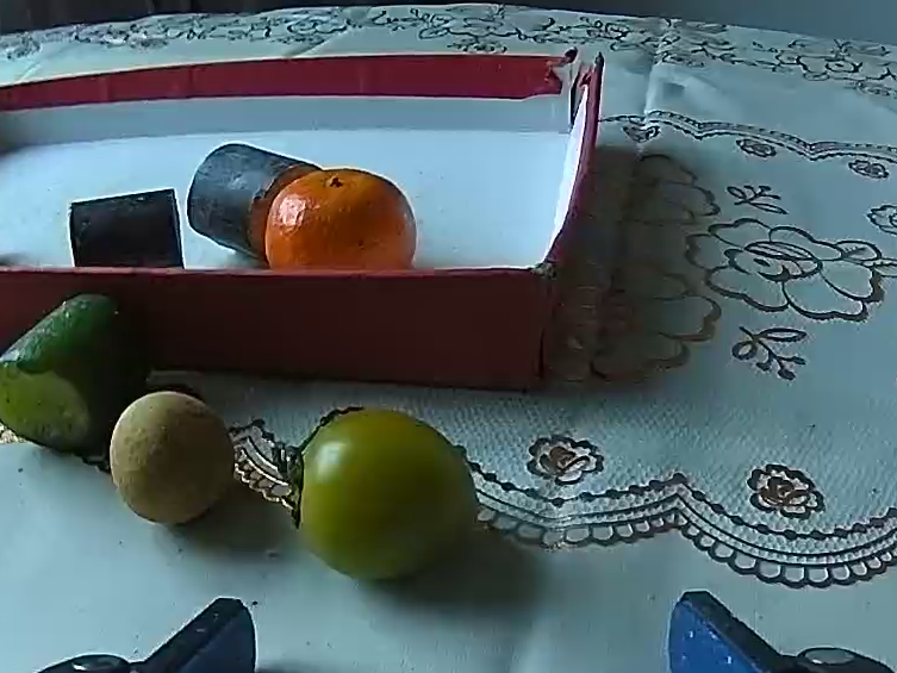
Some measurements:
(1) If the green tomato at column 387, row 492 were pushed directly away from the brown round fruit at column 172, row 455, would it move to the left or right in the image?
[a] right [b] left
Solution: a
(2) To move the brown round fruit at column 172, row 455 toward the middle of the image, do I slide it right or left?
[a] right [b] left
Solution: a
